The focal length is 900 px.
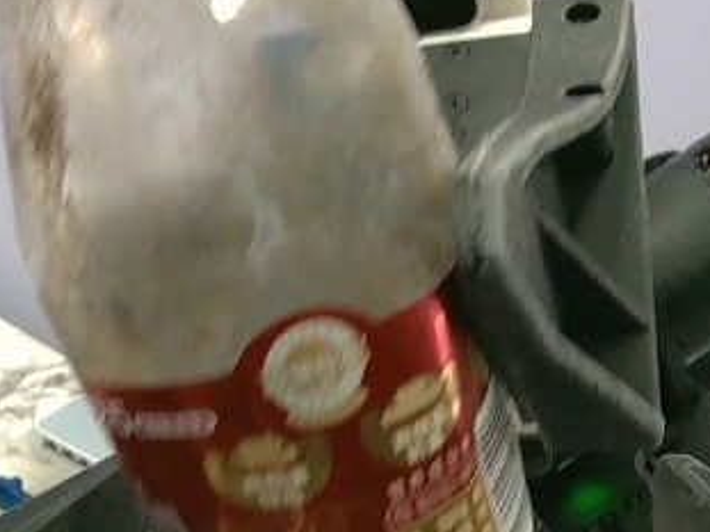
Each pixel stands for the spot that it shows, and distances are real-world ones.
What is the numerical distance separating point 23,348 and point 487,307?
807mm

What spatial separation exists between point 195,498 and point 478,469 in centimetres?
3.7

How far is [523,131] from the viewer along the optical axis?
14.5 centimetres

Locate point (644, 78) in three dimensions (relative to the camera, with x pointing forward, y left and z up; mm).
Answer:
(649, -211, 135)

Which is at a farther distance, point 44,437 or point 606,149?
point 44,437

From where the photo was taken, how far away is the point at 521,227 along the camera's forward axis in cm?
12.1

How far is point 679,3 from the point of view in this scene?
62.8cm

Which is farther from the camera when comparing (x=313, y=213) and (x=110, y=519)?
(x=110, y=519)

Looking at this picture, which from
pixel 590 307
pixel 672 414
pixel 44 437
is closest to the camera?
pixel 590 307

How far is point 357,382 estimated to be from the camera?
105 mm

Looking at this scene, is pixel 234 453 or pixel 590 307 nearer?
pixel 234 453

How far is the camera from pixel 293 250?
99 millimetres

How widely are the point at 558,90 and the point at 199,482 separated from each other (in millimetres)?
106

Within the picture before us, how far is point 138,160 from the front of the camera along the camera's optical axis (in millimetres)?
96

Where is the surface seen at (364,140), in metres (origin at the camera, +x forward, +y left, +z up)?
(0.099, -0.001, 0.013)

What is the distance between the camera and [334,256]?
0.328 feet

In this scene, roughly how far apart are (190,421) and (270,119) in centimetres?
3.6

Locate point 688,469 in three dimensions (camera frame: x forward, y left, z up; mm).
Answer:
(129, -50, -31)

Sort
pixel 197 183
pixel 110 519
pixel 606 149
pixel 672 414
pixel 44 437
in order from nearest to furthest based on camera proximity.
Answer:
pixel 197 183 → pixel 110 519 → pixel 606 149 → pixel 672 414 → pixel 44 437

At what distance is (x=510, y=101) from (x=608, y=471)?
5.49 inches

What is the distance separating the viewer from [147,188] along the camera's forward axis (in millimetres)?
96

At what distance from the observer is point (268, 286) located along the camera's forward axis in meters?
0.099

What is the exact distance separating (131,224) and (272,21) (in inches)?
1.00
